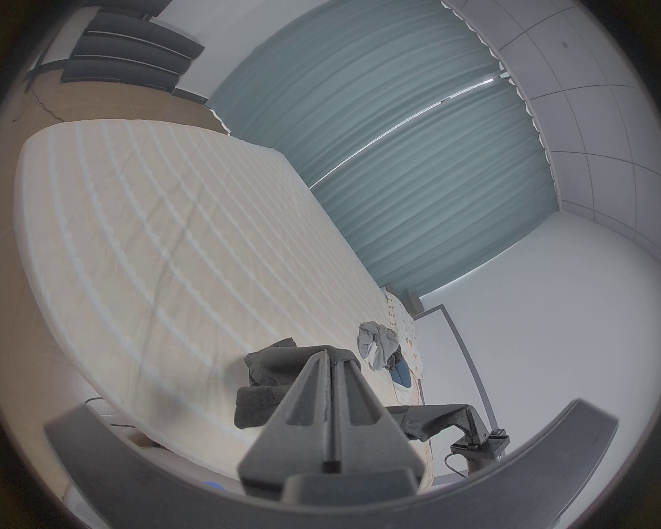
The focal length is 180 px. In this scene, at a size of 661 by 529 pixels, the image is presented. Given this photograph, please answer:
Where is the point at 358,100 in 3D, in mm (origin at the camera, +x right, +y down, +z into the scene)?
(251, -1424, 1206)

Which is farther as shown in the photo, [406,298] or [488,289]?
[406,298]

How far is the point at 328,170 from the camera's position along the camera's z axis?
5.015 feet

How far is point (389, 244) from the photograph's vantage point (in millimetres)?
1745

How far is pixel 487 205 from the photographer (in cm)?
138.0

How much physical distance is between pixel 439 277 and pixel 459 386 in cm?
119.3

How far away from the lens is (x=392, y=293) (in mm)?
1924

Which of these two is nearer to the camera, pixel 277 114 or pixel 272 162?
pixel 272 162

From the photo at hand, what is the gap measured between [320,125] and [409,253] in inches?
59.34

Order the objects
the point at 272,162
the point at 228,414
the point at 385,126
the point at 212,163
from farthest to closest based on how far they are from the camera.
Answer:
the point at 385,126
the point at 272,162
the point at 212,163
the point at 228,414

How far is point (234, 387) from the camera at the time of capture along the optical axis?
0.25m

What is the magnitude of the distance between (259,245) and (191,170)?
305 millimetres

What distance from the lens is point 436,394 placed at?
96.6 cm

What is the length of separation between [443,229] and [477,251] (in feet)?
1.70

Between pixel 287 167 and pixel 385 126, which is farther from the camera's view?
pixel 385 126

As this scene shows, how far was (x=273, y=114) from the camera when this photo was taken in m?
1.35

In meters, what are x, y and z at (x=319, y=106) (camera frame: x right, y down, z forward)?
(-0.088, -1.412, 1.273)

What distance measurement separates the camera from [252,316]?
1.230 feet

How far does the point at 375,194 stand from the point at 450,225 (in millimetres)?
831

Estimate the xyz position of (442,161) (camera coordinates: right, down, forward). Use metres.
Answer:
(1.027, -0.932, 1.314)

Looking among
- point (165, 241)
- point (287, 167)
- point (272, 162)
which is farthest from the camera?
point (287, 167)

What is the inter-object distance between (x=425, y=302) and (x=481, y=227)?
1.02m

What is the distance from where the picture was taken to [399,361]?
2.728 feet
